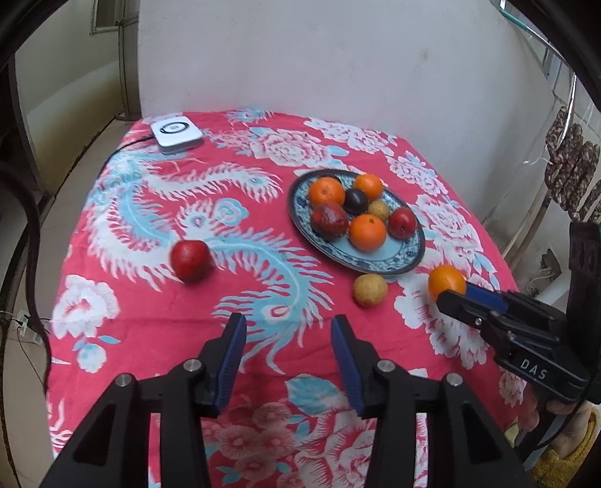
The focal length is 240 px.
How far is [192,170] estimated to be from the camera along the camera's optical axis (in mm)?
233

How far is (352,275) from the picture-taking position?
7.64 inches

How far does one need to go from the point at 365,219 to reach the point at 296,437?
0.562ft

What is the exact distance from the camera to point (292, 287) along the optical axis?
175 mm

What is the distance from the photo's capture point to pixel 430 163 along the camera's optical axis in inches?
22.29

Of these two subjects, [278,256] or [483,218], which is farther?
[483,218]

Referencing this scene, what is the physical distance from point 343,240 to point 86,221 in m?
0.251

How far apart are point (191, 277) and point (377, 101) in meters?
0.469

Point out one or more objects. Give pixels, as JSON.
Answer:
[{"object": "plain whitewashed wall", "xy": [336, 52]}]

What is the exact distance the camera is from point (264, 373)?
0.129 metres

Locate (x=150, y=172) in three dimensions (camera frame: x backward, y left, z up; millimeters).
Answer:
(-219, 166, 83)

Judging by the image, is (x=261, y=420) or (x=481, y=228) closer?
(x=261, y=420)

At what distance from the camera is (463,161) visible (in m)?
0.585

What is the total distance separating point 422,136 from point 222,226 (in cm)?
54.0

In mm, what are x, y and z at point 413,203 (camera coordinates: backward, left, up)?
(-299, -156, 58)

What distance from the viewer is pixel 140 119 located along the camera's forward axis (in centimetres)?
30.7

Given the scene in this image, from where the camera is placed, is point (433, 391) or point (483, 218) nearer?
point (433, 391)

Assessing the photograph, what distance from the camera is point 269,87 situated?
344 mm
